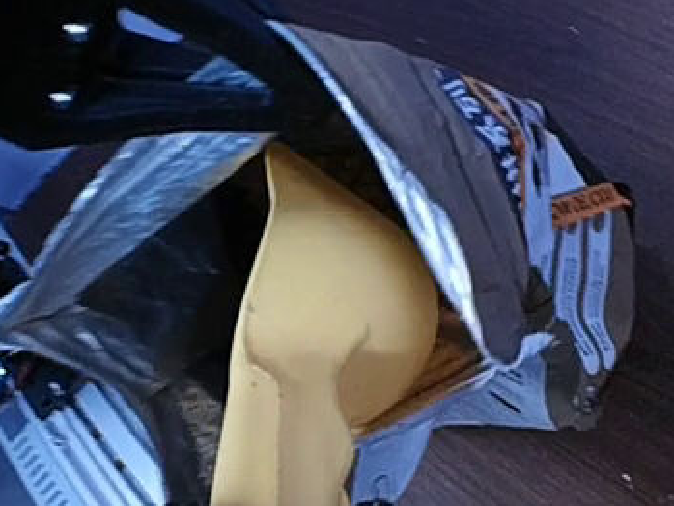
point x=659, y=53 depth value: 50 cm.
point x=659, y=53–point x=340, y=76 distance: 47 cm.
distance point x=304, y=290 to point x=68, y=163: 63 cm.
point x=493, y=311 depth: 14 cm.
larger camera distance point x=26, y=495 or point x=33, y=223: Point x=33, y=223.
